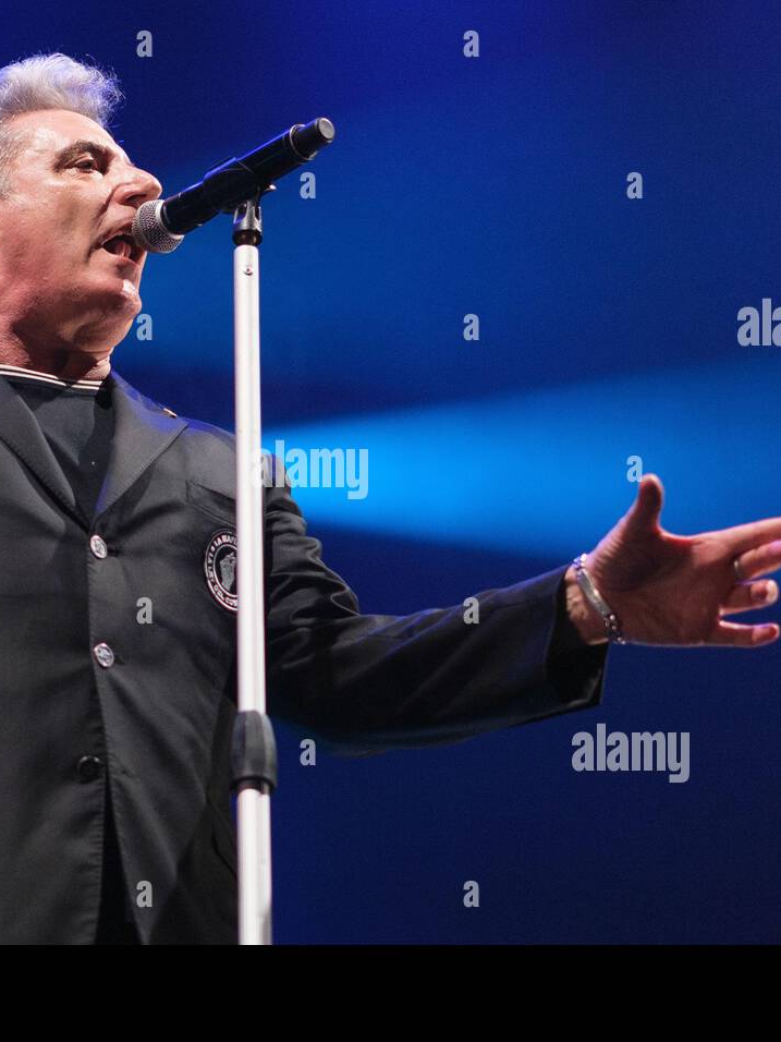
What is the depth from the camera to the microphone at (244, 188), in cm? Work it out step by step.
Edge pixels: (135, 238), (335, 131)
Actual span across the view ≈ 26.2 cm
Span in pixels = √((335 - 135)² + (238 - 131)²) = 227 px
Focal length ≈ 1540 px
Depth = focal length · actual span / span in pixels = 1540 · 26.2 / 227 = 177.7 cm
